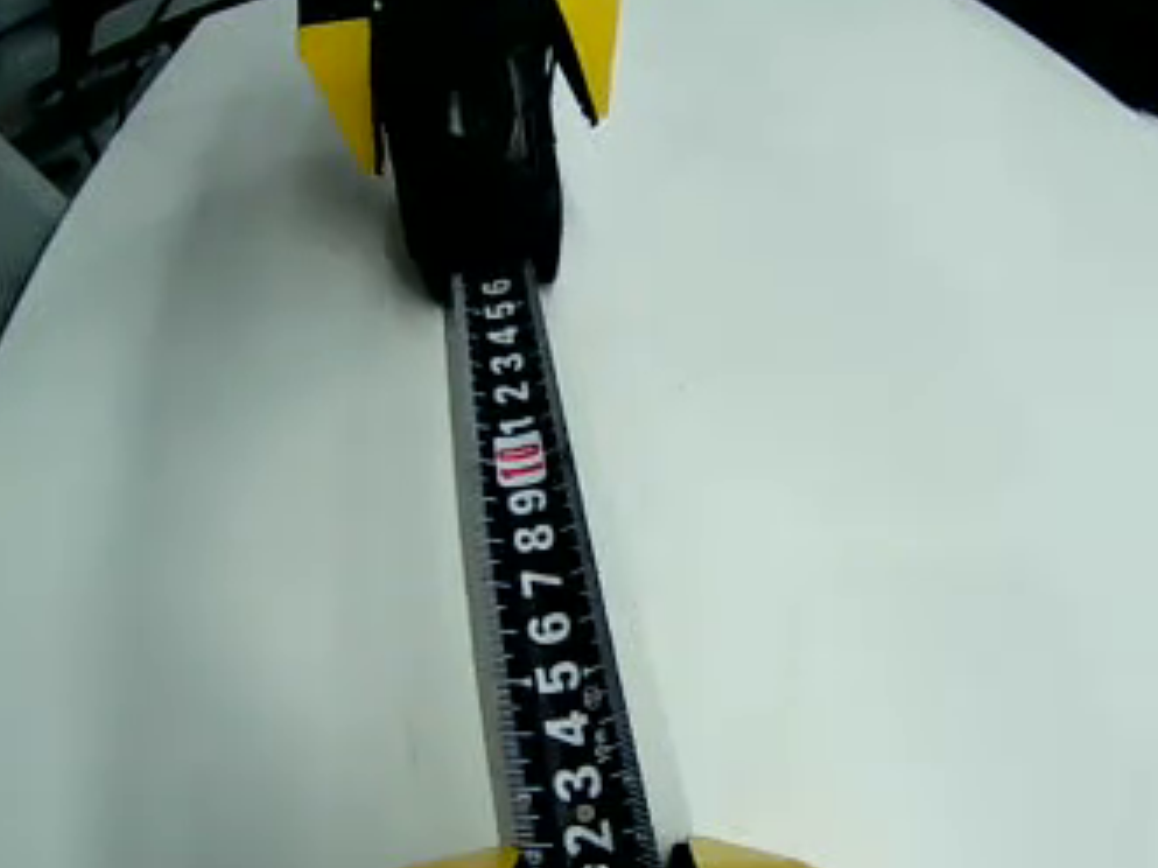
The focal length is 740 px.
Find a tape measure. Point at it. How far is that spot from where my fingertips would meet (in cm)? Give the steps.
Where the fingertips would meet: at (604, 843), depth ≈ 12.5 cm
Tape measure: at (579, 824), depth ≈ 12.0 cm
Forward = object depth − fingertip depth = 12.0 − 12.5 = -0.5 cm
Right of the fingertips ≈ -0.5 cm
Down from the fingertips ≈ -0.7 cm
Straight-line distance = √(forward² + right² + down²) = √((-0.5)² + (-0.5)² + (-0.7)²) = 1.0 cm
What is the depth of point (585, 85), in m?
0.189
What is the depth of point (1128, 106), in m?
0.299
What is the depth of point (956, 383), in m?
0.183
